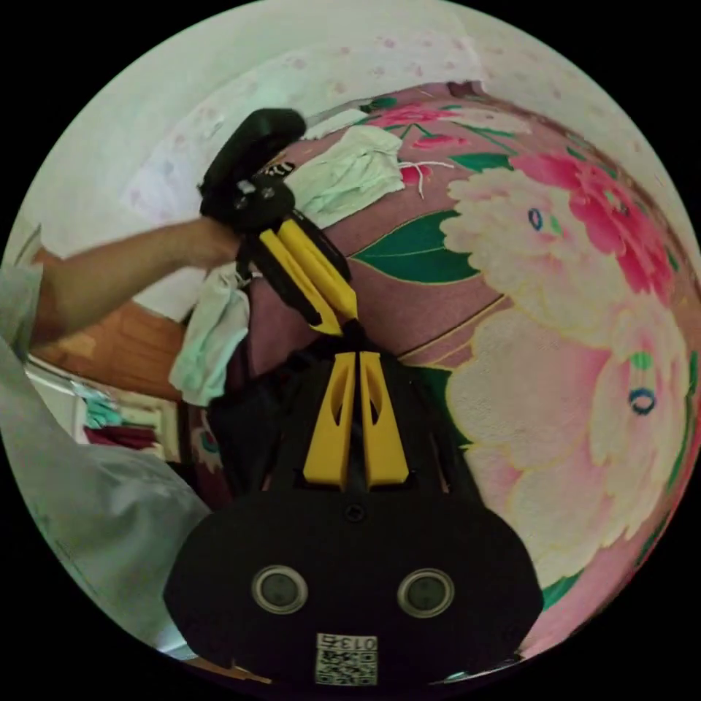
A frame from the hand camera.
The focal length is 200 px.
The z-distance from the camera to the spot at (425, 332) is 26.0 cm.
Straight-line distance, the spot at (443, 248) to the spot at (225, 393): 46.0 cm.
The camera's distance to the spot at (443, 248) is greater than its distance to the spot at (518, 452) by 11.3 cm.
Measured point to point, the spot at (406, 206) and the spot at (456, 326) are 29.0 cm apart.
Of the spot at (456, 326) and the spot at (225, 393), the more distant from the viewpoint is the spot at (225, 393).
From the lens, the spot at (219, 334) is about 35.3 cm away.
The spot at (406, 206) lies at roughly 34.9 cm from the camera.
